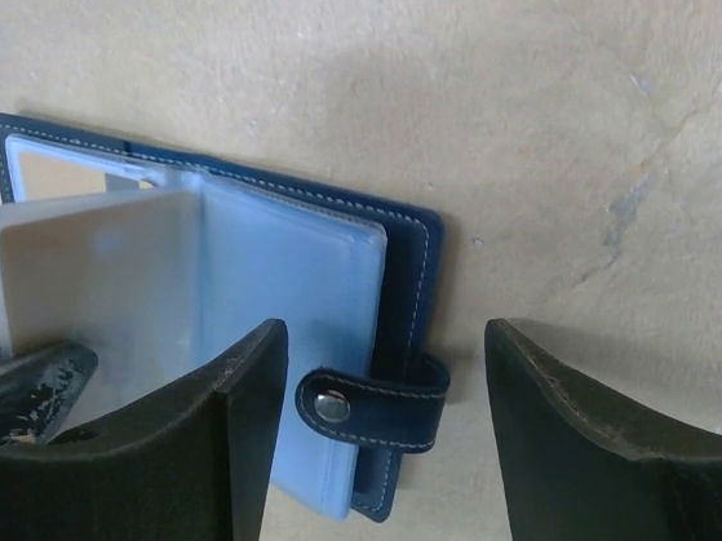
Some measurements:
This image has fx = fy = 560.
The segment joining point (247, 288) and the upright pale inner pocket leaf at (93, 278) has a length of 0.042 metres.
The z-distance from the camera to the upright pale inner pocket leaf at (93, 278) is 0.154 metres.
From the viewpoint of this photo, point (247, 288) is 0.173 metres away.
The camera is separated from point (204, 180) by 0.169 metres.
